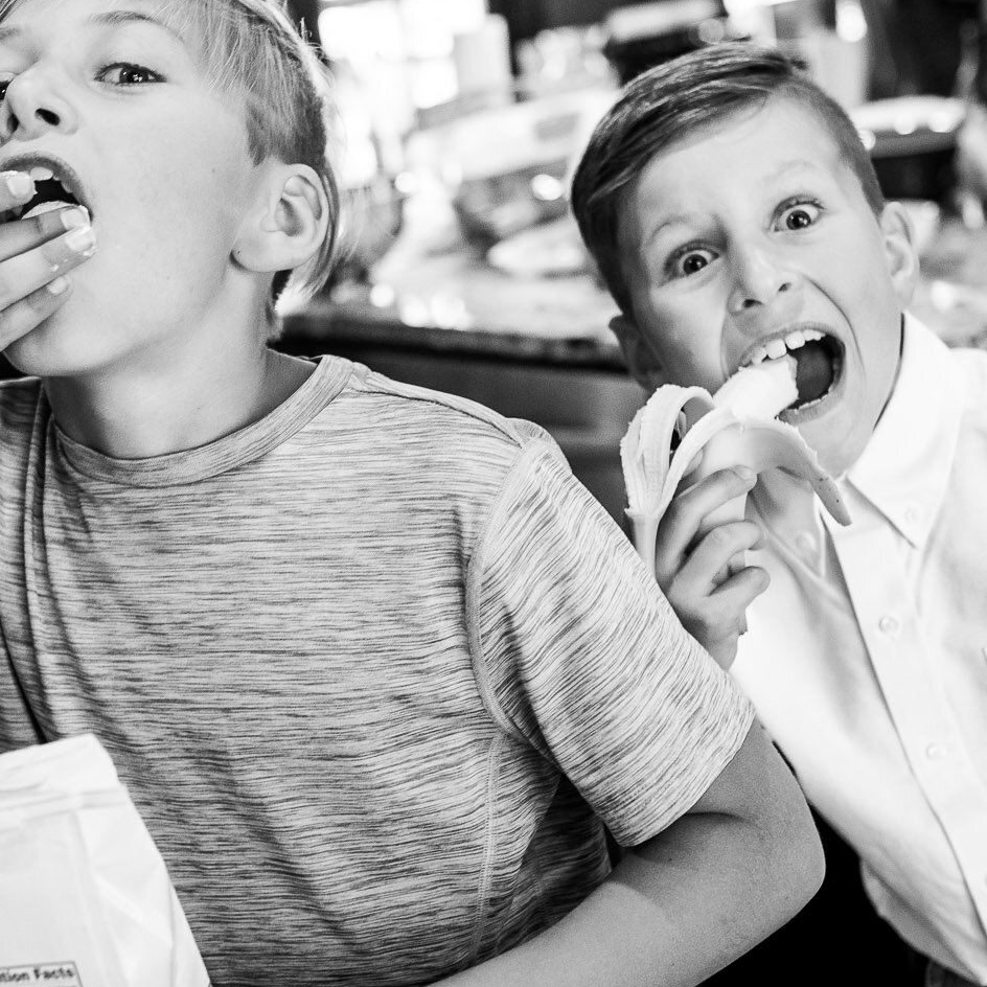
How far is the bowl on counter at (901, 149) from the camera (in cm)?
275.8
